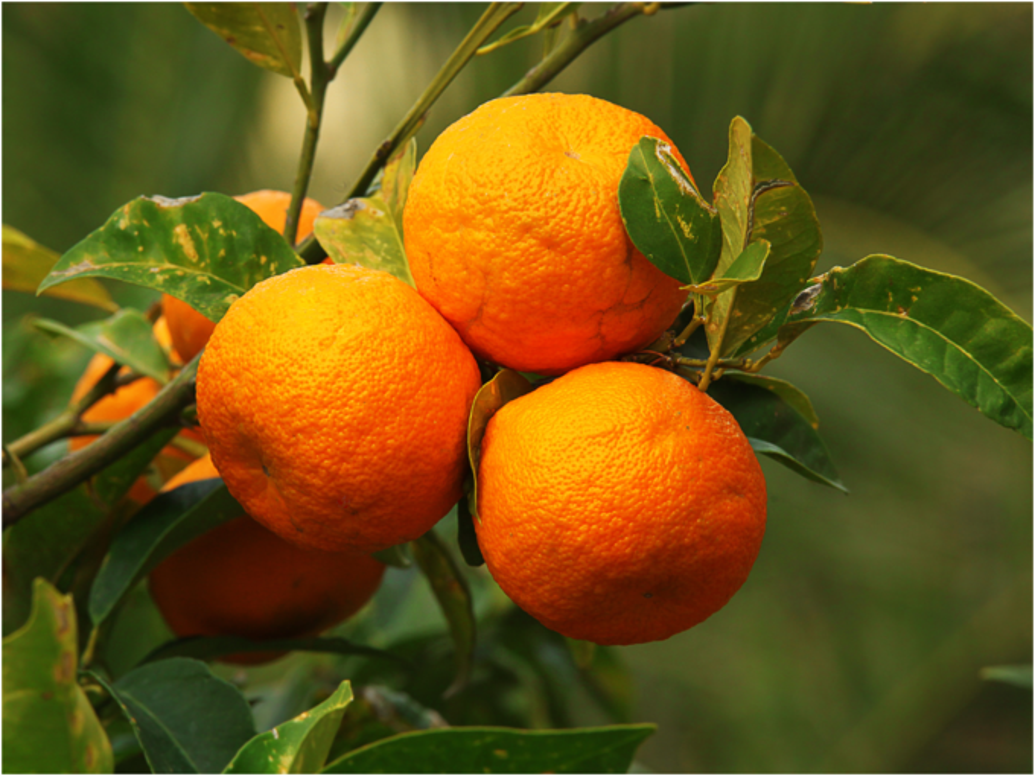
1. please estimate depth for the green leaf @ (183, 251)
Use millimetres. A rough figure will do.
324
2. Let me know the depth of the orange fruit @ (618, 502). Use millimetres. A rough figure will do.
261
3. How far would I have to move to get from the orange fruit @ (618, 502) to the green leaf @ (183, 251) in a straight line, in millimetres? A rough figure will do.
149
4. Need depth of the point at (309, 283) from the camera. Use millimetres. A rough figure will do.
280
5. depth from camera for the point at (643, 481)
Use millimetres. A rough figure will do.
261
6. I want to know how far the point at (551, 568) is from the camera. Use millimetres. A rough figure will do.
268
